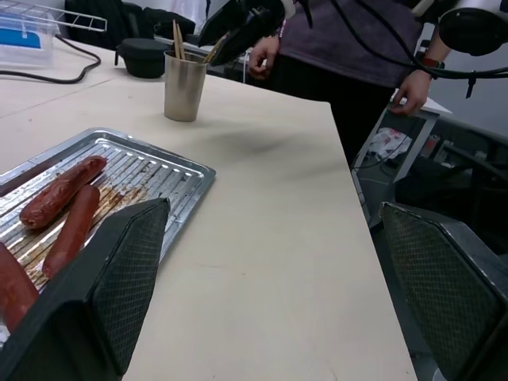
Assess: is the sausage narrow enough for a finger spread of 9 millimetres? True or false?
Answer:
False.
Answer right or left: where is the tray at (141,172) relative to the sausage in the photo?
Answer:
Right.
The sausage is staying where it is; to get the cup there, must it go farther from the camera or closer to it?
Answer:
Closer.
I'm trying to figure out the layout here. Is the cup on the left or the right of the sausage in the photo?
Answer:
Right.
is a 100 millimetres opening between the fingers wide enough for the cup? True or false?
Answer:
True.
